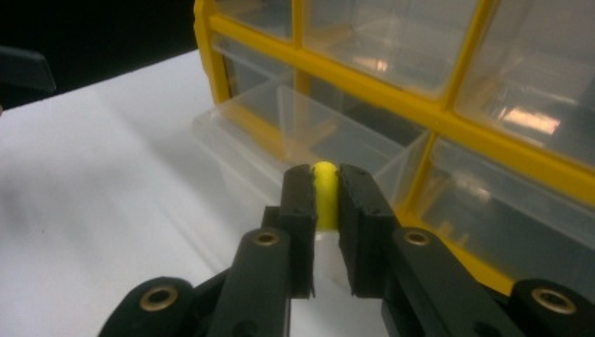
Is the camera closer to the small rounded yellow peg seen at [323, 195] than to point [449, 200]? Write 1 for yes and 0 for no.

1

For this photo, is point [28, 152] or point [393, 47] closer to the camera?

point [393, 47]

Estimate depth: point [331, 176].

10.0 centimeters

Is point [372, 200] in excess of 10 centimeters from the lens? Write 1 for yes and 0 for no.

0

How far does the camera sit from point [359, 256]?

7.4 centimeters

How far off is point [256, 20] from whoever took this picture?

26.1 centimeters

